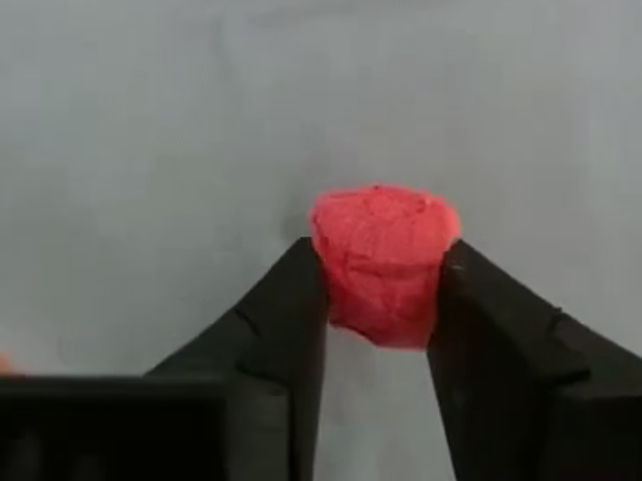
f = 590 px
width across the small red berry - 0.8 in
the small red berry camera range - 3.5 in
